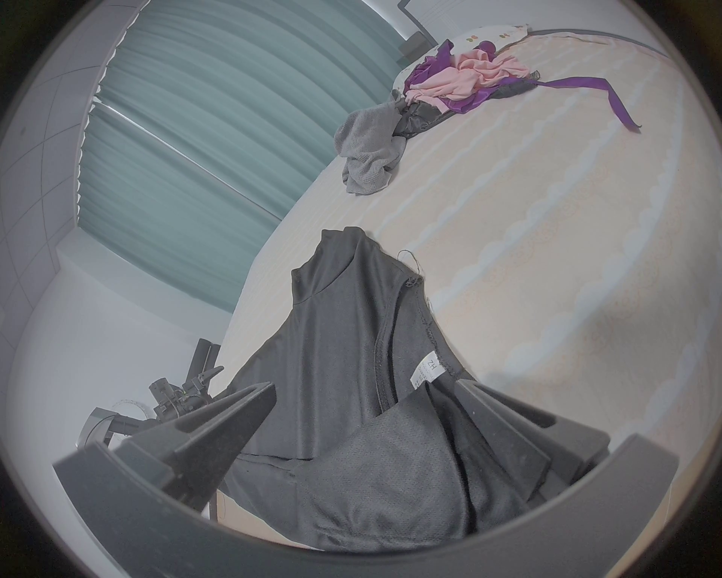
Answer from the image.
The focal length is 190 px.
Q1. Quick one: depth of the spot at (276,256) in millimetres? Digits only.
A1. 800

Q2. The spot at (276,256) from the spot at (235,204), distance in millimetres? Digits only.
A2. 1184

Q3. Q: distance between the spot at (279,414) and the spot at (482,224) in millimetres? Digits only.
A3. 341

Q4. What's the depth of the spot at (357,304) in this frame in millimetres? Digits only.
A4. 208

Q5. Need depth of the spot at (235,204) from the camera. (in millimetres) Digits only.
A5. 1469

Q6. How much larger is the depth of the spot at (290,205) than that of the spot at (307,133) in millimetres? Digits only.
A6. 372

Q7. What distance is the spot at (279,414) from the camera at in millimetres? Digits only.
A7. 238

